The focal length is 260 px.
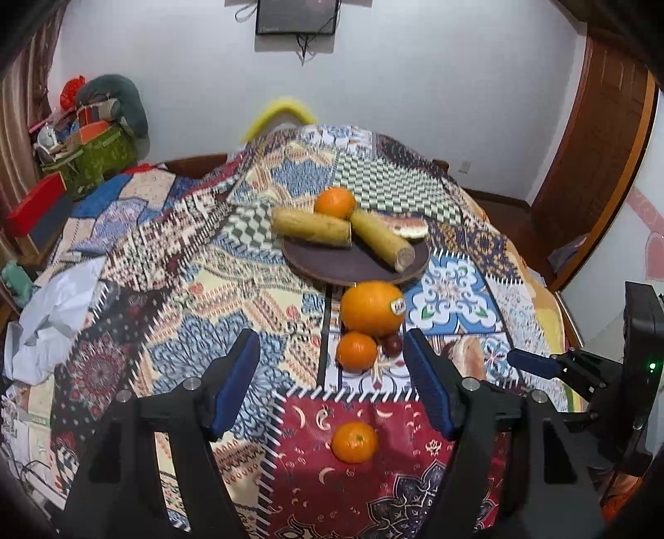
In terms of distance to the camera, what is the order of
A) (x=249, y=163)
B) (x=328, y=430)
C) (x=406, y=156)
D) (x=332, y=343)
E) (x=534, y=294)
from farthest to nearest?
(x=406, y=156)
(x=249, y=163)
(x=534, y=294)
(x=332, y=343)
(x=328, y=430)

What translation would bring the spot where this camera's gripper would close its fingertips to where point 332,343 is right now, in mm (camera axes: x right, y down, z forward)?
(0, 38, 107)

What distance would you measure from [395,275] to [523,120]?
1975mm

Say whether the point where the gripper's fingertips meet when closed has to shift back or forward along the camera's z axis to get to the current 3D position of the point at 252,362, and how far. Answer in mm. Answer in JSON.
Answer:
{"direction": "back", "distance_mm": 33}

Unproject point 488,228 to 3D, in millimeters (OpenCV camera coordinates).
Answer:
(330, -82, 464)

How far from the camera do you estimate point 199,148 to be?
1284 mm

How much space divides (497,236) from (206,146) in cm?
155.1

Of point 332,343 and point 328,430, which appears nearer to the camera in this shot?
point 328,430

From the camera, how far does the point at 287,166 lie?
49.4 centimetres

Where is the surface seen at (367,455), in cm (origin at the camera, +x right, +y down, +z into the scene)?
(2.5, 13.2, 14.1)

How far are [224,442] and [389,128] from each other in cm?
161.1

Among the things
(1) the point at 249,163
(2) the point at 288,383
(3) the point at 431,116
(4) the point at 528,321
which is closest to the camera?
(2) the point at 288,383

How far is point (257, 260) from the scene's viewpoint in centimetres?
30.0

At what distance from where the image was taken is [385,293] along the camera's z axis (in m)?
0.217

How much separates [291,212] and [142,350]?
23.9 centimetres

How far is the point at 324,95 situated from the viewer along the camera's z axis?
3.878 feet

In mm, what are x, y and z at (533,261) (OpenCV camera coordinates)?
(1374, -41, 1345)

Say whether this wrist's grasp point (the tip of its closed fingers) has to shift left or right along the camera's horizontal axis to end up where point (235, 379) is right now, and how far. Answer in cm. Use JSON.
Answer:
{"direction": "left", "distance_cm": 3.4}

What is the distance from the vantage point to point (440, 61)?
1.010m

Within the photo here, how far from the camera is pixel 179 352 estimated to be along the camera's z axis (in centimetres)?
19.2

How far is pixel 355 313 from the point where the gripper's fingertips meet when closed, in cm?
9.0

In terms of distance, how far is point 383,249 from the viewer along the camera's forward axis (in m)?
0.295

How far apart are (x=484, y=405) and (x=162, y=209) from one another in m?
0.905

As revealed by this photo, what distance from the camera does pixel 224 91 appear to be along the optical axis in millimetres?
1065

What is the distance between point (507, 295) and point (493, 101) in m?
1.645

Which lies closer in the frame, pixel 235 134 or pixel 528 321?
pixel 528 321
